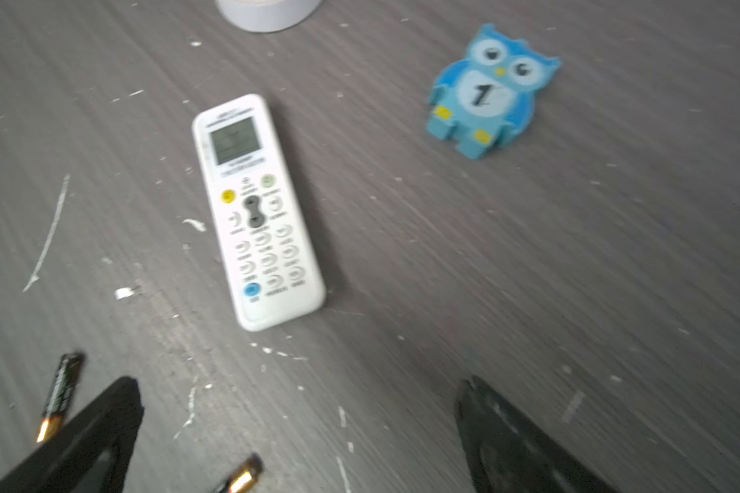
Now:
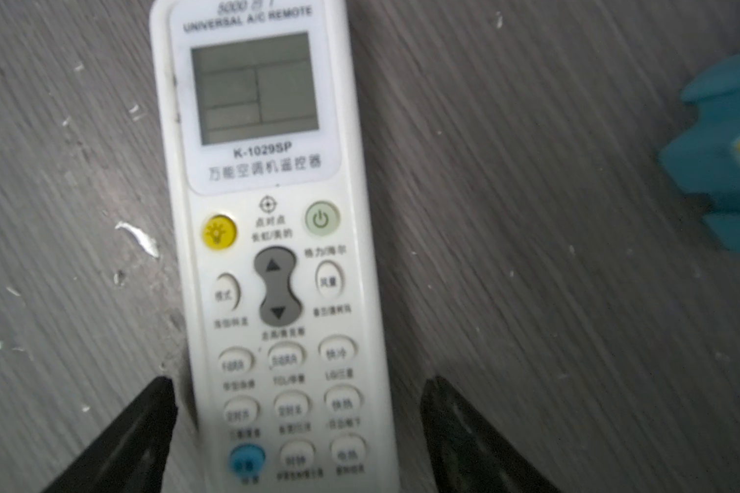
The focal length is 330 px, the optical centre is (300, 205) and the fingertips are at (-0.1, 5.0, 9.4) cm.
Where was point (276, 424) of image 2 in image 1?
[262, 271]
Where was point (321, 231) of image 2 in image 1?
[268, 185]
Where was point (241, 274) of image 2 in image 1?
[238, 210]
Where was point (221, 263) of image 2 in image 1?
[230, 207]
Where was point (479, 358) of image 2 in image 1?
[367, 242]
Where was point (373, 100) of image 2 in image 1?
[290, 138]
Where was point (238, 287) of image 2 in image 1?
[238, 215]
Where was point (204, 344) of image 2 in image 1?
[227, 243]
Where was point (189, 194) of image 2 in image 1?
[214, 184]
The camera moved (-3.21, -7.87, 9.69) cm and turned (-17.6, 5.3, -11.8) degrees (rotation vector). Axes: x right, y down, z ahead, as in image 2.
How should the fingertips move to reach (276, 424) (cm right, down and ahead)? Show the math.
In image 1: (262, 271)
Lens distortion: small
With the camera's turn undone = (262, 271) rotated by (17.6, -5.3, 11.8) degrees = (229, 157)
Disparity in y = 157 − 424 = -267 px
Pixels from centre = 157 − 205 = -48 px
Depth = (focal length × move down − pixels from centre × move ahead) / disparity = (330 × (-7.87) − (-48) × 9.69) / (-267) = (-2597.1 − (-465.12)) / (-267) = -2131.98 / (-267) = 8.0 cm
Right of the camera ≈ -0.6 cm
Down from the camera ≈ 5.0 cm
Offset = (right, down, depth) − fingertips = (-0.6, 5.0, 8.0) − (-0.1, 5.0, 9.4) = (-0.5, 0.0, -1.4) cm
If I closed now, would that point be between the fingertips? yes
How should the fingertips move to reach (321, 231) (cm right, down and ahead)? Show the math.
In image 1: (268, 185)
Lens distortion: small
With the camera's turn undone = (268, 185) rotated by (17.6, -5.3, 11.8) degrees = (250, 67)
Disparity in y = 67 − 231 = -164 px
Pixels from centre = 67 − 205 = -138 px
Depth = (focal length × move down − pixels from centre × move ahead) / disparity = (330 × (-7.87) − (-138) × 9.69) / (-164) = (-2597.1 − (-1337.22)) / (-164) = -1259.88 / (-164) = 7.7 cm
Right of the camera = (x − centre x) × depth / focal length = (321 − 300) × 7.7 / 330 = 0.5 cm
Down from the camera = (y − centre y) × depth / focal length = (231 − 205) × 7.7 / 330 = 0.6 cm
Offset = (right, down, depth) − fingertips = (0.5, 0.6, 7.7) − (-0.1, 5.0, 9.4) = (0.6, -4.4, -1.7) cm
If I closed now, would that point be between the fingertips? no
